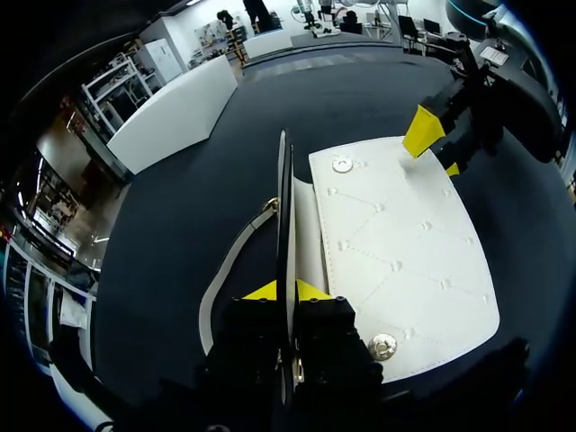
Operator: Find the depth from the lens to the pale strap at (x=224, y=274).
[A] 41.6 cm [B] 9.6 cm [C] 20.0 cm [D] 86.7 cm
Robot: [C]
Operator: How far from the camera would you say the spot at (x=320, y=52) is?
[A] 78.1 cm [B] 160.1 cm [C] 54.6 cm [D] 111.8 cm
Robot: [A]
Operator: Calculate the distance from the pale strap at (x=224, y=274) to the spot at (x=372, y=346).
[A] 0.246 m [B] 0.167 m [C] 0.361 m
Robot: [B]
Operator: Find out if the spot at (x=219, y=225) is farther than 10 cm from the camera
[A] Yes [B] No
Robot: [A]
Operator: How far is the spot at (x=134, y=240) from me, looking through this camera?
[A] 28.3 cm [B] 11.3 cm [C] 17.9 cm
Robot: [A]
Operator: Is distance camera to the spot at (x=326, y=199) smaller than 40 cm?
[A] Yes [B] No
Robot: [A]
